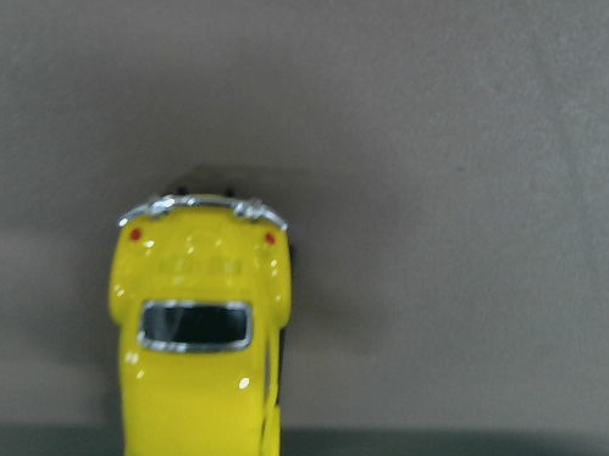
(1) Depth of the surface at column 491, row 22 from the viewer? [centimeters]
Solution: 13.2 cm
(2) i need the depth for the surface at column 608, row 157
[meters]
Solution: 0.152 m
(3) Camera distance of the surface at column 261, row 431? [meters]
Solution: 0.138 m
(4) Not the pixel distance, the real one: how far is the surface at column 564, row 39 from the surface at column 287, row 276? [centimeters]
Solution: 8.9 cm
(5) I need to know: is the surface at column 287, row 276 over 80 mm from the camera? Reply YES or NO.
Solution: YES
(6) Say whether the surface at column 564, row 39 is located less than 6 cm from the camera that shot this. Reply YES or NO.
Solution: NO
